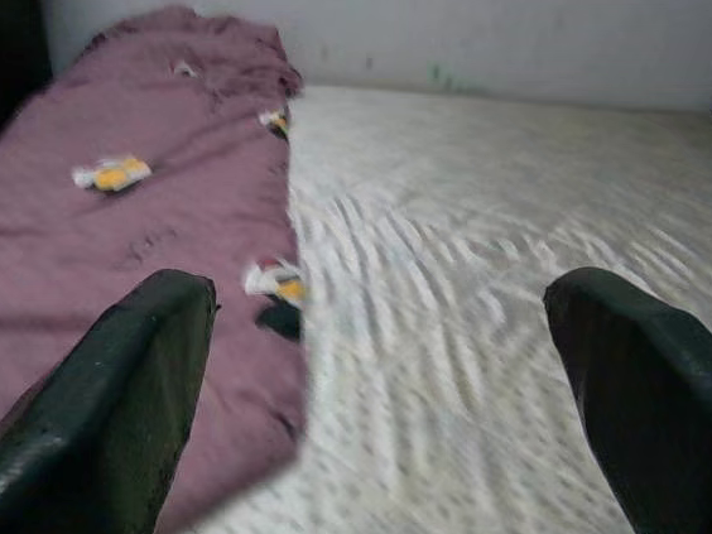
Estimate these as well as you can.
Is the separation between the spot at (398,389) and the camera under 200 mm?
Nope.
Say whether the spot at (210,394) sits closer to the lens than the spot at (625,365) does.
Nope.
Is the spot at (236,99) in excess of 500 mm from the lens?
Yep.
